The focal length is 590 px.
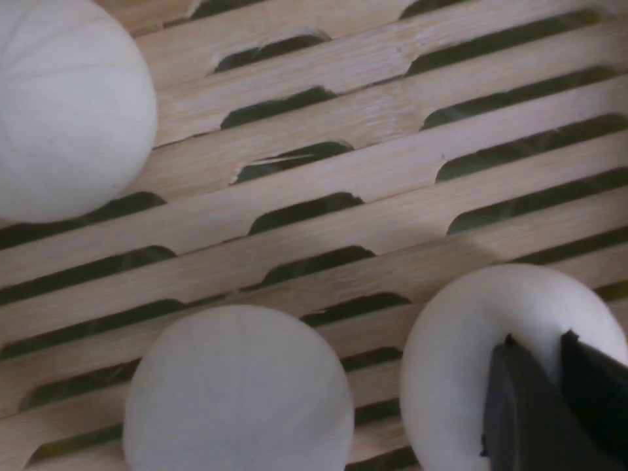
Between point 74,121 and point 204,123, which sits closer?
point 74,121

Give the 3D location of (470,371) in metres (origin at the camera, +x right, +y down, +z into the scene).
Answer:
(0.032, 0.028, 0.123)

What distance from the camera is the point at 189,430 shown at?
11.7 cm

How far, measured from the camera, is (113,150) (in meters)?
0.127

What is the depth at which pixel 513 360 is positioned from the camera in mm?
104

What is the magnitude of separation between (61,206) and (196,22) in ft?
0.196

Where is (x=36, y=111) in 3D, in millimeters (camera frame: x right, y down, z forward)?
(-55, -24, 117)

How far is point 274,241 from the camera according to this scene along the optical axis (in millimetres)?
154

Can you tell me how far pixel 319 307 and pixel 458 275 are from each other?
3.7 cm

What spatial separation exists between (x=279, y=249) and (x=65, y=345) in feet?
0.203

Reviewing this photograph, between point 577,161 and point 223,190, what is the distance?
0.092m

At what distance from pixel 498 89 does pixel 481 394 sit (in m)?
0.079

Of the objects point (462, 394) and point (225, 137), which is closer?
point (462, 394)

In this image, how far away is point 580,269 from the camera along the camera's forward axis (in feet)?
0.511

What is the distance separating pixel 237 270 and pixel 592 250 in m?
0.093

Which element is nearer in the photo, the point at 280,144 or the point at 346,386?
the point at 346,386

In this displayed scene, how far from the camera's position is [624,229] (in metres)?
0.157

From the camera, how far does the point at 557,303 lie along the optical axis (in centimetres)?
12.1

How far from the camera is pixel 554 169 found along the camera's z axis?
15.5 cm

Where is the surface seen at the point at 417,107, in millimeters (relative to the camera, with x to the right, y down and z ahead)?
(27, -33, 155)

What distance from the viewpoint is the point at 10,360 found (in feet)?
0.510
